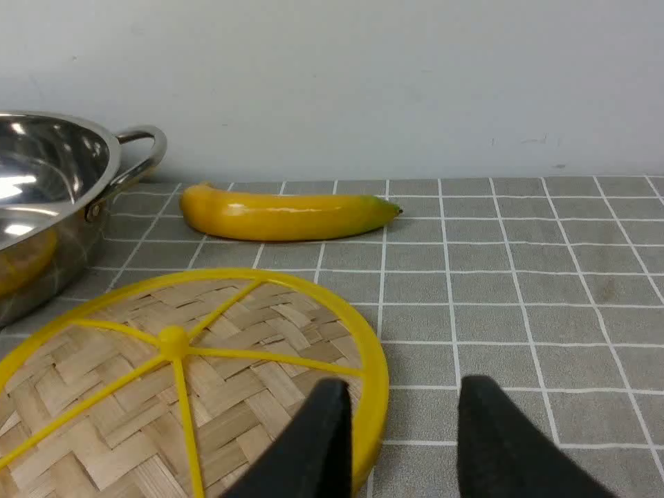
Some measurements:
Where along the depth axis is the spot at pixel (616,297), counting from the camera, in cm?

39.8 centimeters

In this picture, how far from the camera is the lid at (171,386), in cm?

31.8 centimeters

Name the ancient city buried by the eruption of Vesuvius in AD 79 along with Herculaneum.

Pompeii

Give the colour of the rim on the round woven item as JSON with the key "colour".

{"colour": "yellow"}

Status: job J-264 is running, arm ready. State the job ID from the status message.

J-264

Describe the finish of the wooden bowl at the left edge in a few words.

It's shiny metal, not wooden.

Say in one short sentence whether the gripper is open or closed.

The gripper is open.

